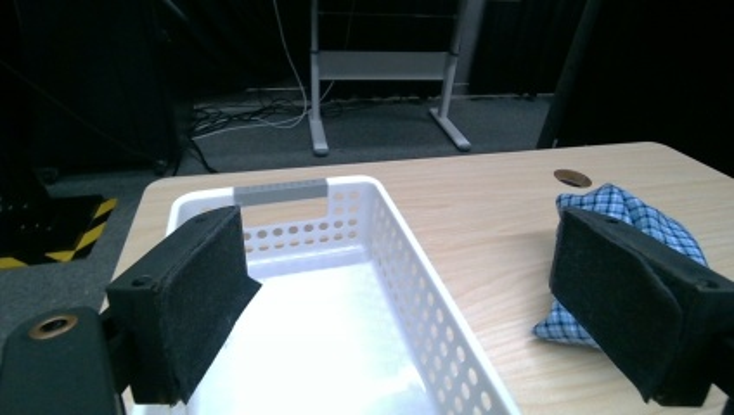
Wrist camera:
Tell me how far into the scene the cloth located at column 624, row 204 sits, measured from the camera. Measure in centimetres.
About 29.8 cm.

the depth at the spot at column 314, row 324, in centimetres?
About 29.7 cm.

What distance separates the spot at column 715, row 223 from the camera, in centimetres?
About 44.9 cm.

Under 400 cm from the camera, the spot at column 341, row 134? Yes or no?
Yes.

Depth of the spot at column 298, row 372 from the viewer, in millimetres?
About 263 mm.

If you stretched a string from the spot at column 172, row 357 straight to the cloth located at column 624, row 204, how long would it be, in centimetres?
About 33.7 cm.

